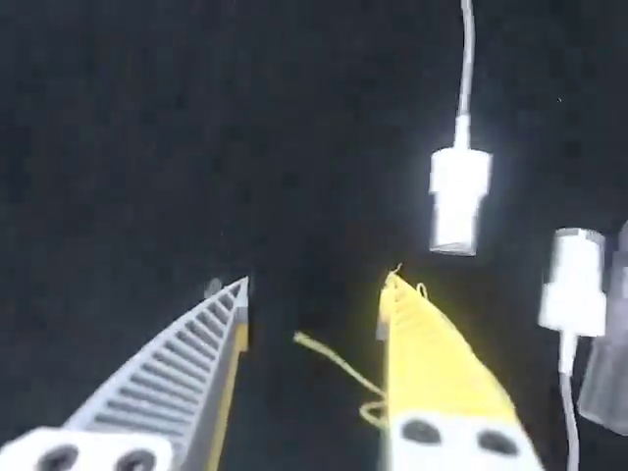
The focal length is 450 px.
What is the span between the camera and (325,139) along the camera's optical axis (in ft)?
0.633

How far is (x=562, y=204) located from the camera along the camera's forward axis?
199 mm

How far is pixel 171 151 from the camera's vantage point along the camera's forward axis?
186mm

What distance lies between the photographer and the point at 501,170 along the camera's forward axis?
0.198m

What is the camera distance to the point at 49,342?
17.1cm

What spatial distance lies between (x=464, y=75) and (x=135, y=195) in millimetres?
154

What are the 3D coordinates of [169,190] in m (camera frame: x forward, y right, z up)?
(0.184, -0.055, 0.016)

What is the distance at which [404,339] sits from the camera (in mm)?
106

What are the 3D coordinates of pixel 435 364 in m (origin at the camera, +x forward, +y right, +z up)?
(0.096, 0.028, -0.029)

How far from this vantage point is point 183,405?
0.276 feet

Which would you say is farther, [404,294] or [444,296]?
[444,296]

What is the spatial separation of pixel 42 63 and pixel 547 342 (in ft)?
0.799

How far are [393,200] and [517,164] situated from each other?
0.059 metres

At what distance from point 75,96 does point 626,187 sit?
0.808 feet

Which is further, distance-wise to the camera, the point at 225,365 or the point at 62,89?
the point at 62,89

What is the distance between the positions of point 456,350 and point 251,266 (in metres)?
0.099

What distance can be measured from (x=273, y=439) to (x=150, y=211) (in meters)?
0.102

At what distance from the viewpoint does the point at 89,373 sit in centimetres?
17.0

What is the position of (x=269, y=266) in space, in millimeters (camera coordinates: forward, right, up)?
(182, -14, -15)

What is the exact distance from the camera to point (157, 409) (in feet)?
0.270
